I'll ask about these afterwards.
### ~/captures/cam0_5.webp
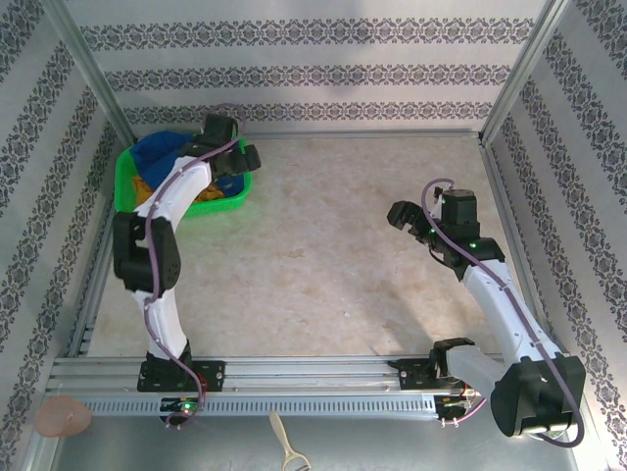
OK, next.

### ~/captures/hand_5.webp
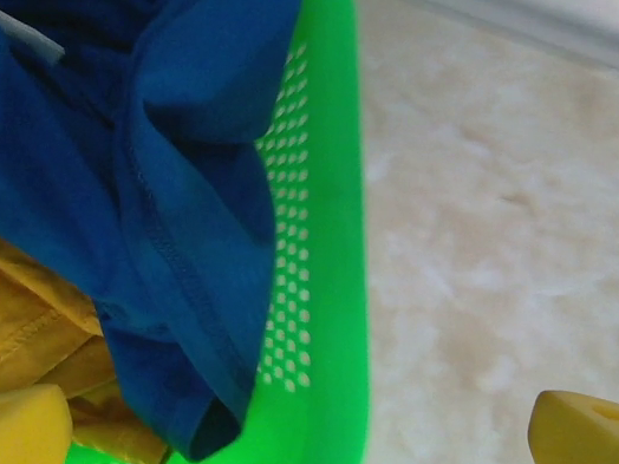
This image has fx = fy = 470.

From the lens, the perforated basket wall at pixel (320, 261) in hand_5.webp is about 157 millimetres away.
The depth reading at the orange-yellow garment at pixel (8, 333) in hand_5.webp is 178 millimetres.
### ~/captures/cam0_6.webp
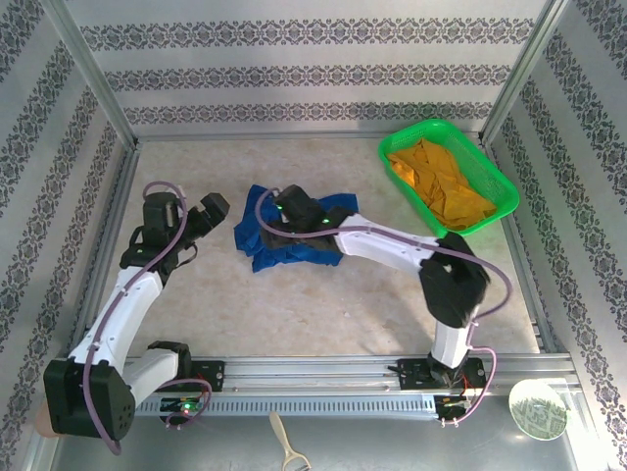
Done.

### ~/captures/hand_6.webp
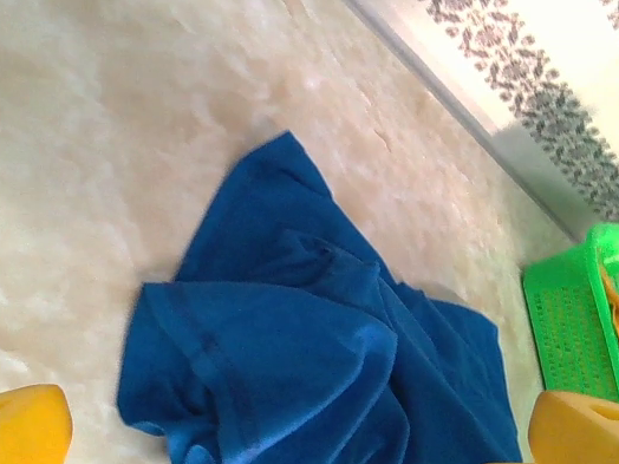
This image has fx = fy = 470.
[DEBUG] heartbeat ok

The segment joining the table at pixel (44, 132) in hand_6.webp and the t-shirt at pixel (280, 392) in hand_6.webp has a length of 188 millimetres.
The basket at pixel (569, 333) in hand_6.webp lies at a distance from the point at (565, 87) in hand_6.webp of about 289 millimetres.
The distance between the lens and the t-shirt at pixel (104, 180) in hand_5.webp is 160 millimetres.
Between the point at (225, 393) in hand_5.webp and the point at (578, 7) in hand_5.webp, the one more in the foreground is the point at (225, 393) in hand_5.webp.
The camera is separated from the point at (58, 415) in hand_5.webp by 89 millimetres.
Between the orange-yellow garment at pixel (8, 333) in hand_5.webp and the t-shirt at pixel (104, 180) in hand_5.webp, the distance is 77 millimetres.
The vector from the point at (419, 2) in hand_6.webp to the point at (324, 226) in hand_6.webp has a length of 306 millimetres.
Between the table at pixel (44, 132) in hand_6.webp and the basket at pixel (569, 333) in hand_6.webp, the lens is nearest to the table.
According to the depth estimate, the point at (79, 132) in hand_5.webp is 163 millimetres from the camera.
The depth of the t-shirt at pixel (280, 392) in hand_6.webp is 236 millimetres.
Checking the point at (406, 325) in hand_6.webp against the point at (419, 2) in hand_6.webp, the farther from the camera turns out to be the point at (419, 2) in hand_6.webp.
